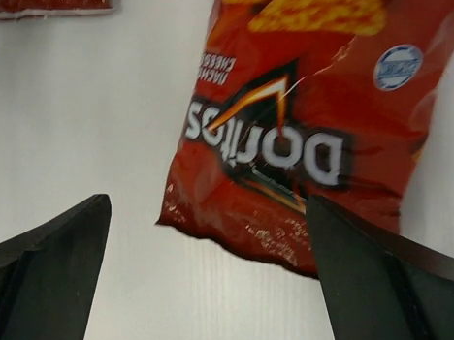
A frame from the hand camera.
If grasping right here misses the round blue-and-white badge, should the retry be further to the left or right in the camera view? right
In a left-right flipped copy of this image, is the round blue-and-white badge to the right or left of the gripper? left
